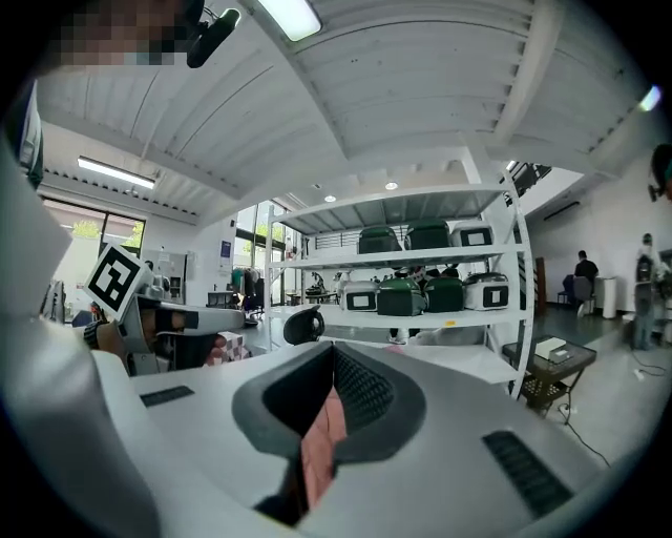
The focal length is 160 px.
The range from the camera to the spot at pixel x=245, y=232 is 475.6 centimetres.
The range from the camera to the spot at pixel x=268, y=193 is 222.9 centimetres.
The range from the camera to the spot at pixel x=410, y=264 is 138.7 centimetres.
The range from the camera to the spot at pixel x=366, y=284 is 122.5 centimetres.
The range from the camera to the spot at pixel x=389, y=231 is 112.4 centimetres.
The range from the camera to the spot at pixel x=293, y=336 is 68.6 centimetres.
